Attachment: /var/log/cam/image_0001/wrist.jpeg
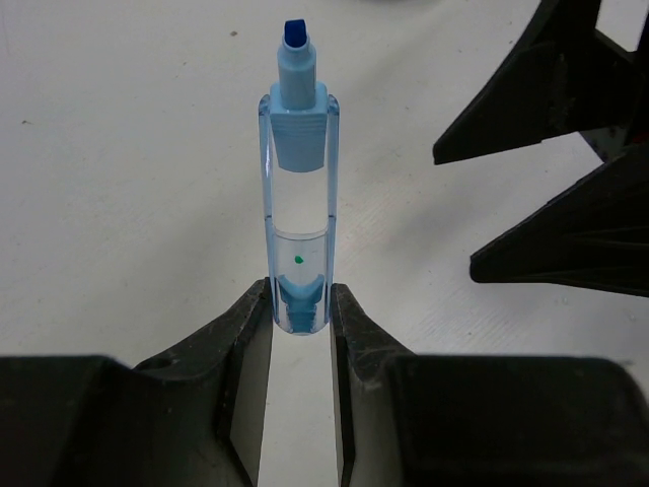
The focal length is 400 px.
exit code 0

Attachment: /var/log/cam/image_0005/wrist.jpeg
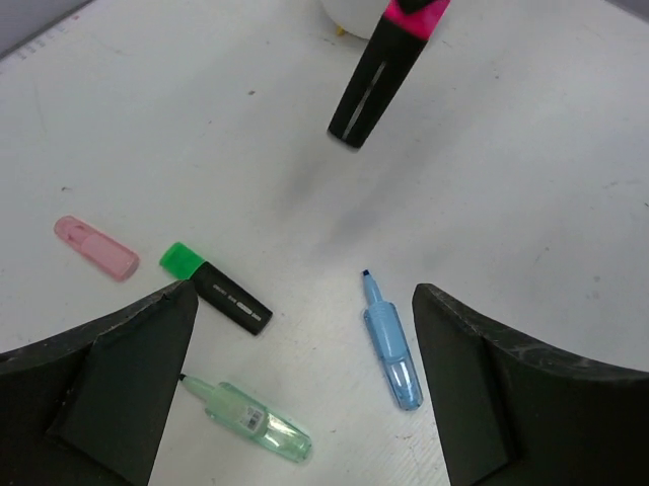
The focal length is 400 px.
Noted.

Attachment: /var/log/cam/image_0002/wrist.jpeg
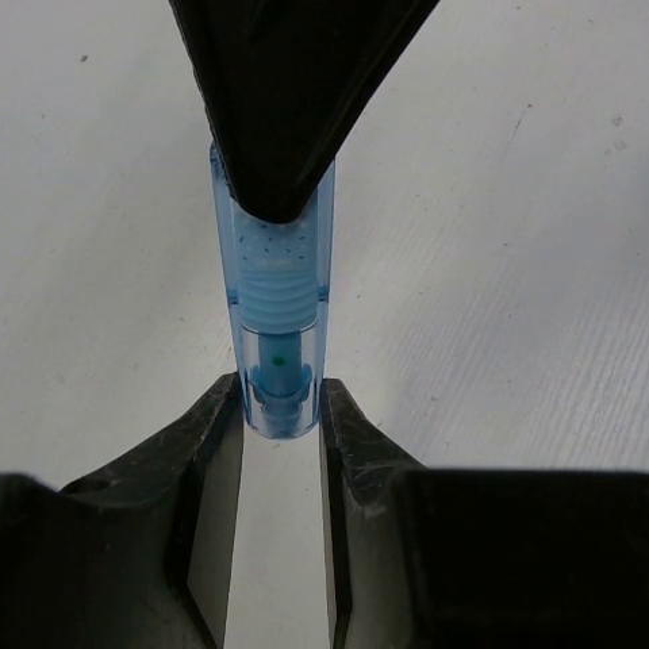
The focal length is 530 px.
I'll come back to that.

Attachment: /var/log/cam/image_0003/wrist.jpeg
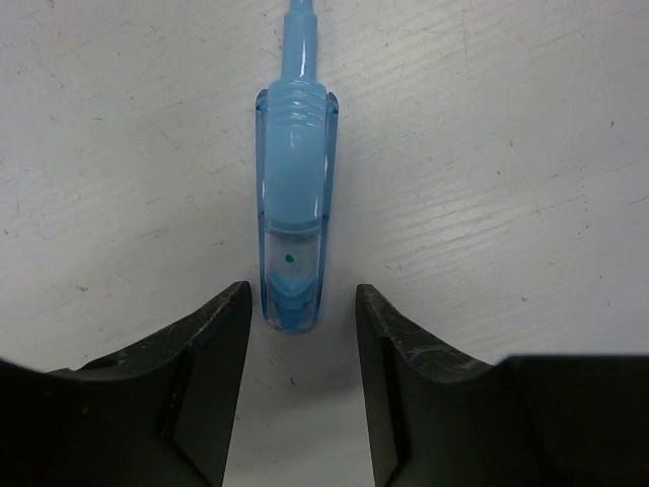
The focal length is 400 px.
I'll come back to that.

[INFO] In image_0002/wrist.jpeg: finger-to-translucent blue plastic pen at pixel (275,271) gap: 4 cm
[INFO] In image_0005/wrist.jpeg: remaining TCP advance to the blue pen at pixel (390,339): 6 cm
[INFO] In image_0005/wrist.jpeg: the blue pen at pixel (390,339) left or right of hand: right
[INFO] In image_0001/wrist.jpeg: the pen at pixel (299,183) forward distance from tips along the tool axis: 2 cm
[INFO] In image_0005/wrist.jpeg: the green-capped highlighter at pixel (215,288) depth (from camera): 33 cm
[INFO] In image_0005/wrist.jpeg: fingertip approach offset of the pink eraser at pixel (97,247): 13 cm
